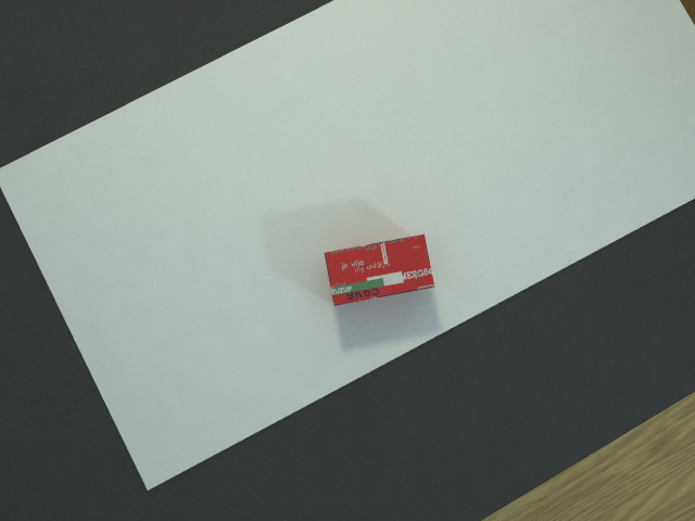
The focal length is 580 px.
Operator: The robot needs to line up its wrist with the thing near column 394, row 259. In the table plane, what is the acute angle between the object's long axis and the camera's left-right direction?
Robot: Around 11°.
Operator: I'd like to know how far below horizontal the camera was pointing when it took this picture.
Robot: Around 85°.
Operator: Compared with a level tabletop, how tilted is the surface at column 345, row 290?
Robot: Around 0°.
